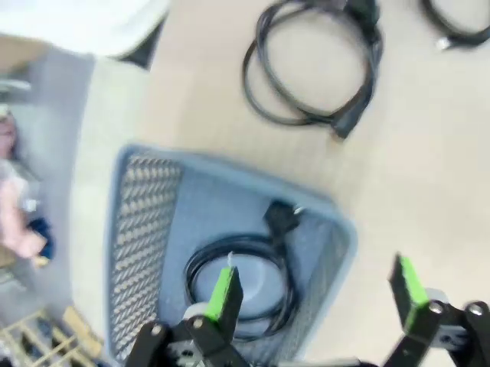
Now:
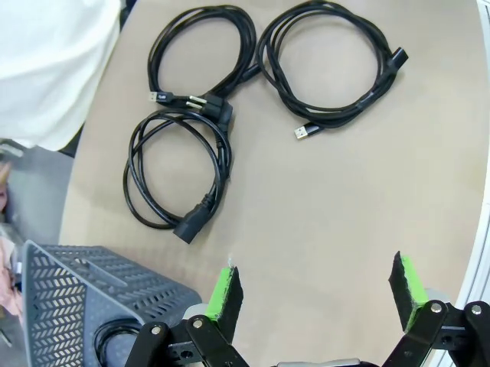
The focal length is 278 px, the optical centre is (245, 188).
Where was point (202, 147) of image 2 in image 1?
[342, 40]
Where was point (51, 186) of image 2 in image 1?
[64, 114]
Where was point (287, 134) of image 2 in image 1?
[429, 41]
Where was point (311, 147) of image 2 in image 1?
[449, 58]
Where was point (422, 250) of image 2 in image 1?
out of view
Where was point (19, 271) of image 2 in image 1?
[31, 208]
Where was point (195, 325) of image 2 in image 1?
on the gripper
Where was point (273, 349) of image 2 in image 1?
[407, 257]
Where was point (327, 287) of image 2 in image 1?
[460, 192]
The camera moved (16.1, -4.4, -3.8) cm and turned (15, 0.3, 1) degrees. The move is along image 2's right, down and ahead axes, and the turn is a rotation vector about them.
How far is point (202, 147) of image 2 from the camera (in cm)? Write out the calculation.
Same point in image 1: (342, 40)
Lens distortion: too large to triangulate
Depth by eye ~ 34.5 cm
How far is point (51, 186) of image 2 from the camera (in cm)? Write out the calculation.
Same point in image 1: (64, 114)
Lens distortion: too large to triangulate
Depth by eye ~ 170.7 cm
